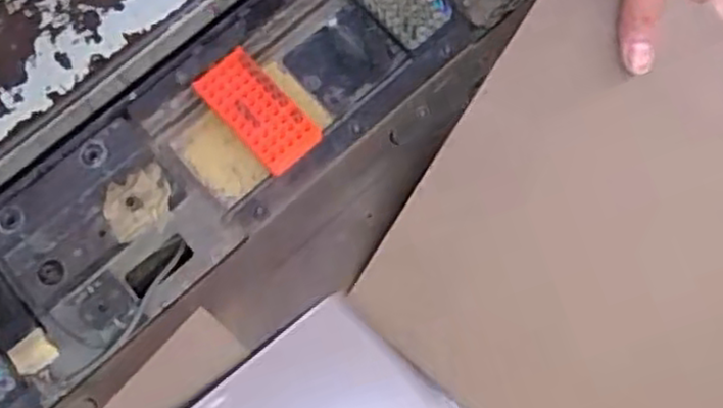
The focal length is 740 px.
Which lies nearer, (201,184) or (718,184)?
(718,184)

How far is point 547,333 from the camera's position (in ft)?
2.105

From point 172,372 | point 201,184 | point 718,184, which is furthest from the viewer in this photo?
point 201,184

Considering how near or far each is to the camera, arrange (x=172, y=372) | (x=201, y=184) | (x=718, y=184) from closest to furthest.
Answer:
(x=718, y=184) < (x=172, y=372) < (x=201, y=184)

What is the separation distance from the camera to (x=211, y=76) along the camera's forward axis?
64.6 cm

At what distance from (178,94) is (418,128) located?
0.707 ft

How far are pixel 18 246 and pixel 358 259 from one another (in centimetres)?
28.6

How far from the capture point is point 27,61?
60.5 centimetres

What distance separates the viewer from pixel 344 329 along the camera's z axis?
710 millimetres

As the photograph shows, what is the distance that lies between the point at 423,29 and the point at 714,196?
27.8 centimetres

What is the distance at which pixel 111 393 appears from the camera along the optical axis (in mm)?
590

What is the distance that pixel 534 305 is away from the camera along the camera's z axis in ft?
2.129

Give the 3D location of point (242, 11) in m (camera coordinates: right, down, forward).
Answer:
(-0.110, -0.177, 0.680)

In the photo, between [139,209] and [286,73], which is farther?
[286,73]

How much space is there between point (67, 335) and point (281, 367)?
0.192 meters

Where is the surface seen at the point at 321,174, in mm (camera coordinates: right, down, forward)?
(-35, -25, 636)

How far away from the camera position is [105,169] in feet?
2.091

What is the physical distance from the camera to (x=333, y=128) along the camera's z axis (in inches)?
25.73

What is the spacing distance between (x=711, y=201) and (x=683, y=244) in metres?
0.042

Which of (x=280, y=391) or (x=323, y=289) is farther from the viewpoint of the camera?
(x=280, y=391)

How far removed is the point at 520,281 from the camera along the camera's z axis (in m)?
0.653

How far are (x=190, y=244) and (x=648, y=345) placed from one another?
0.386 metres

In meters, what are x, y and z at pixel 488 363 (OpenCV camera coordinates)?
(0.112, 0.141, 0.662)
